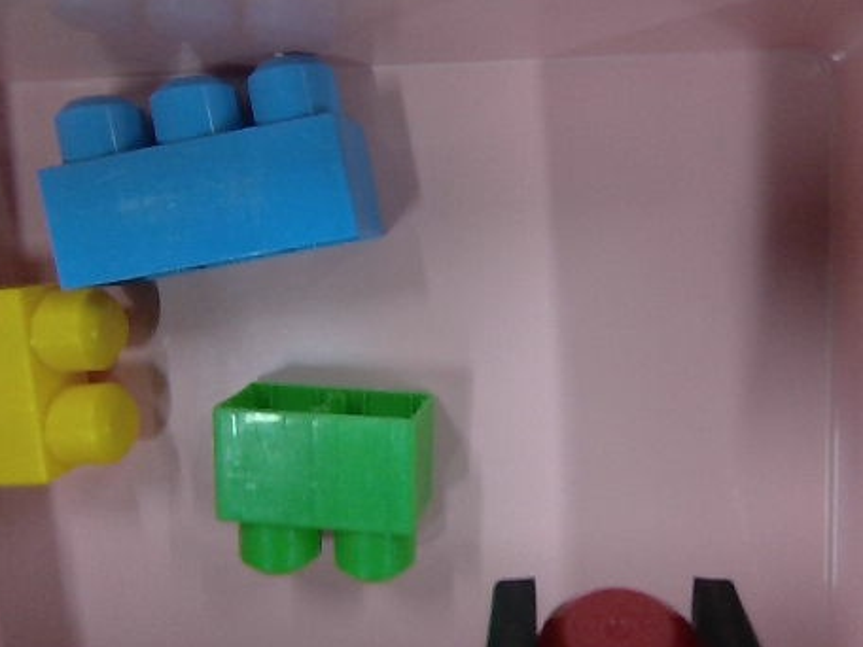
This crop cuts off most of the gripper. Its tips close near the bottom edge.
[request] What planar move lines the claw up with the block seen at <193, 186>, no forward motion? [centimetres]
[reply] 12.0 centimetres to the left, 8.5 centimetres up.
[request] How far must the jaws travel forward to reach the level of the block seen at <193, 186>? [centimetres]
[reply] 11.6 centimetres.
